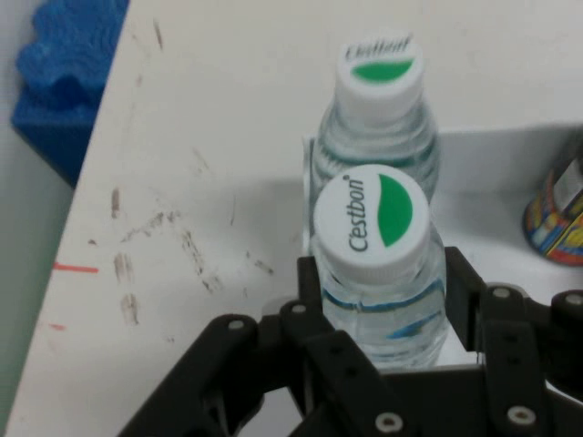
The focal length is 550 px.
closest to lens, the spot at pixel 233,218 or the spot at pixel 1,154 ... the spot at pixel 233,218
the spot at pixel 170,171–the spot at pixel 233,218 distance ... 2.5 in
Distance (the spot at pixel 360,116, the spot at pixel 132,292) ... 9.2 in
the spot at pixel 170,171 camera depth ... 16.2 in
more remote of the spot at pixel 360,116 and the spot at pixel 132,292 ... the spot at pixel 132,292
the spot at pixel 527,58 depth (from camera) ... 16.7 in
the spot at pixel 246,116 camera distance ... 16.8 in
